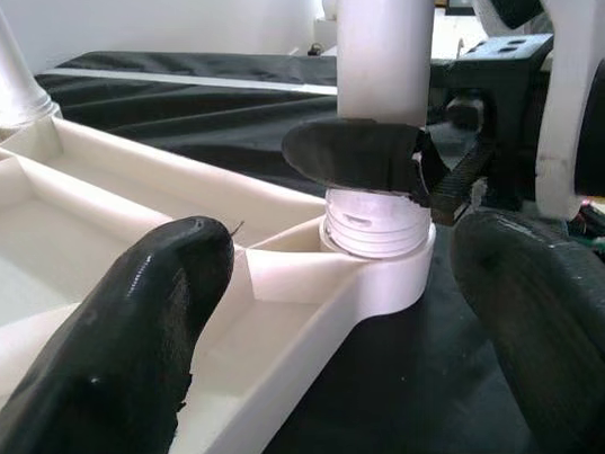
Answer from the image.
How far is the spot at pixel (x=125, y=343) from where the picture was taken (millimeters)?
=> 61mm
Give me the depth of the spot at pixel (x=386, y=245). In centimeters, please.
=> 21.7cm
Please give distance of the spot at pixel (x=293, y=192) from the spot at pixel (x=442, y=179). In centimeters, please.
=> 11.0cm
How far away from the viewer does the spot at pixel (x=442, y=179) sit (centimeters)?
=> 17.0cm
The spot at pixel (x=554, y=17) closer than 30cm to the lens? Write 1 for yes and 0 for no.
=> 1
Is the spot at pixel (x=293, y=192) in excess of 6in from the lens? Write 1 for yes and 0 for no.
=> 1
